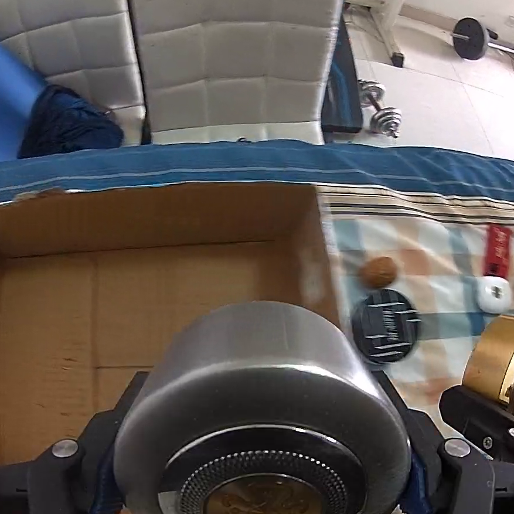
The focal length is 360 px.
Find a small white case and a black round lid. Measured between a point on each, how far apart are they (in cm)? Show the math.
Small white case: at (492, 293), depth ≈ 36.0 cm
Black round lid: at (384, 327), depth ≈ 33.1 cm
Gap across the image ≈ 15.7 cm
Depth gap = 36.0 - 33.1 = 2.9 cm
Straight-line distance = √(gap across the image² + depth gap²) = √(15.7² + 2.9²) = 16.0 cm
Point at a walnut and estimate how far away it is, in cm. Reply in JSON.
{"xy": [380, 271], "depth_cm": 35.2}
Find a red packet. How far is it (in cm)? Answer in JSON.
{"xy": [497, 248], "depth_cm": 38.3}
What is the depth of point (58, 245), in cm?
31.6
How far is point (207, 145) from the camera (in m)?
0.40
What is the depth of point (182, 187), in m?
0.26
